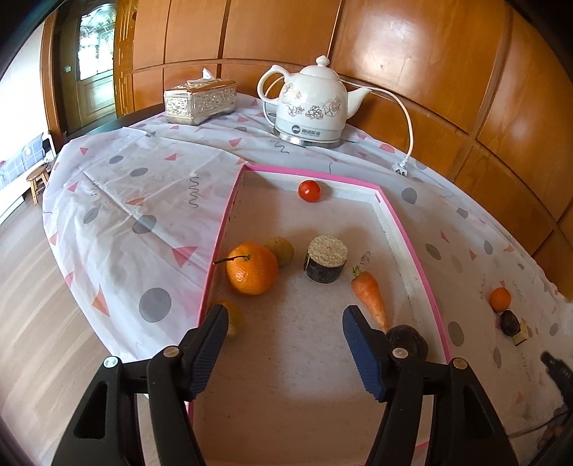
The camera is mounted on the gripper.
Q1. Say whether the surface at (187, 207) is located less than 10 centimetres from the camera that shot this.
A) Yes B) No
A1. B

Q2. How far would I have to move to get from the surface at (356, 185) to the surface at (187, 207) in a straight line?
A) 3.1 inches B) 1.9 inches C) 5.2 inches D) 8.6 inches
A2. D

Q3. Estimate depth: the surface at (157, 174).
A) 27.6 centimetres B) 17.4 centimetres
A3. A

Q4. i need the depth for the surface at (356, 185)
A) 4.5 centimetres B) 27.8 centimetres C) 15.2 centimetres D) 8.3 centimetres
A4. B

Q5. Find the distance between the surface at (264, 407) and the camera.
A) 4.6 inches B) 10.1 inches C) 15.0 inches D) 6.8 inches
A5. A

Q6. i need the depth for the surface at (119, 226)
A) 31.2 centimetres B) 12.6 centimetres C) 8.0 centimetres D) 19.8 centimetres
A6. D

